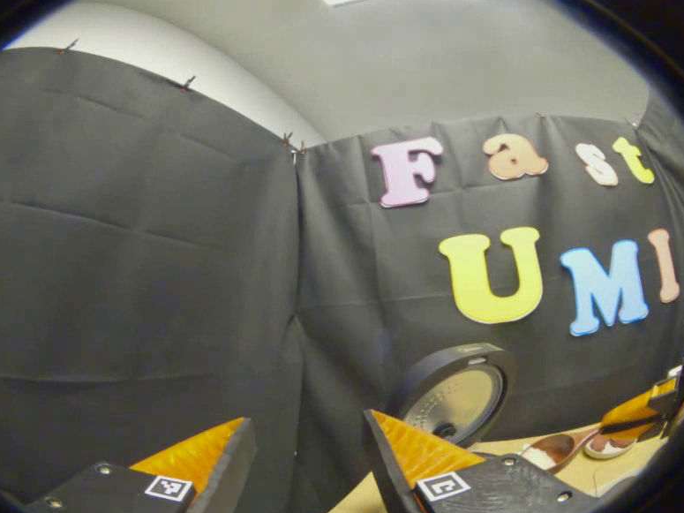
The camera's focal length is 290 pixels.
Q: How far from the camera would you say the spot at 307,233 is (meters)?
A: Somewhere near 1.174 meters.
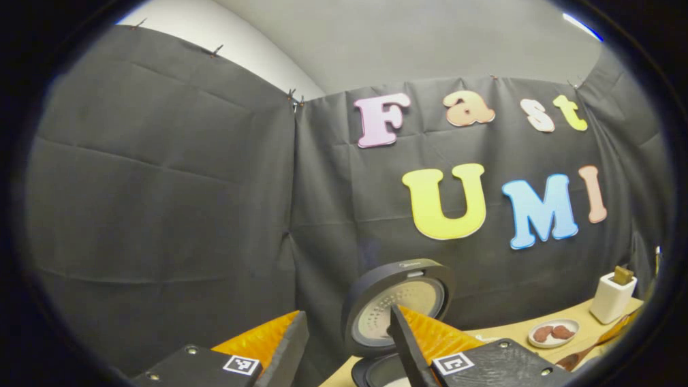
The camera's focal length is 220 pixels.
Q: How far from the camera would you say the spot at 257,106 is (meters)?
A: Somewhere near 1.018 meters.
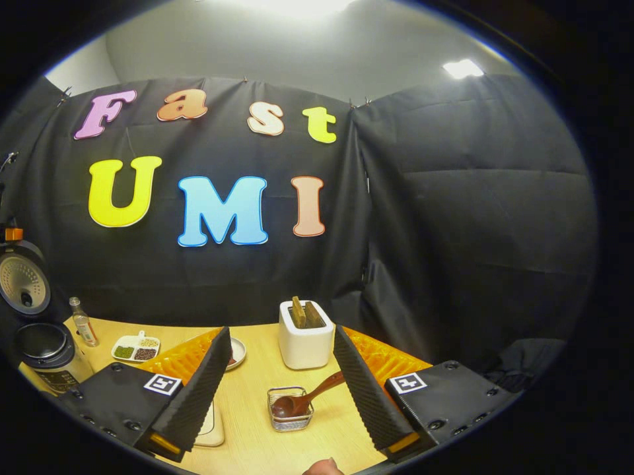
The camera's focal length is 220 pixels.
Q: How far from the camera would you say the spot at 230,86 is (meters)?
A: Somewhere near 0.734 meters.
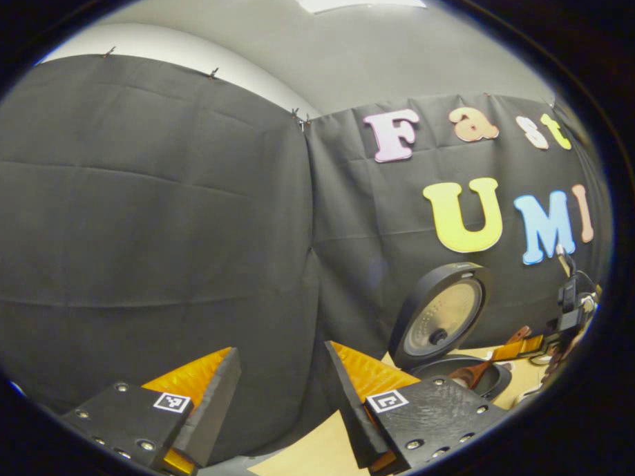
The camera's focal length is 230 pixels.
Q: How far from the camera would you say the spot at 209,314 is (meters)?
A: Somewhere near 0.582 meters.
